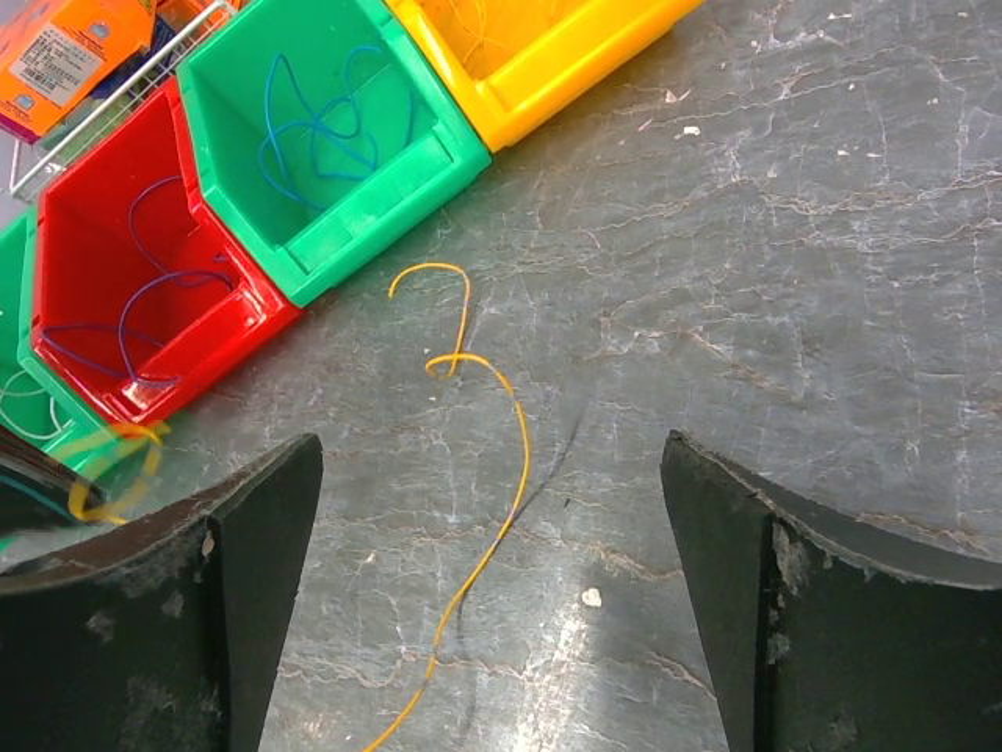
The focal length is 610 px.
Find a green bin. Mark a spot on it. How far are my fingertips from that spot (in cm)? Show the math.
Where the fingertips would meet: pixel (488, 452), depth ≈ 14.9 cm
Green bin: pixel (349, 54), depth ≈ 38.3 cm
Ahead = object depth - fingertip depth = 38.3 - 14.9 = 23.4 cm
Right of the fingertips ≈ -9.1 cm
Down from the fingertips ≈ -22.2 cm
Distance = sqrt(ahead^2 + right^2 + down^2) = sqrt(23.4^2 + (-9.1)^2 + (-22.2)^2) = 33.5 cm
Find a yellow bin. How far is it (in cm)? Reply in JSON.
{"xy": [509, 71], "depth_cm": 27.2}
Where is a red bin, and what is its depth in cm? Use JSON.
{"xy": [127, 257], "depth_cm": 40.0}
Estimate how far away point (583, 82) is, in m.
0.279
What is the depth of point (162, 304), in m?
0.400
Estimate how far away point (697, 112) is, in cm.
27.4
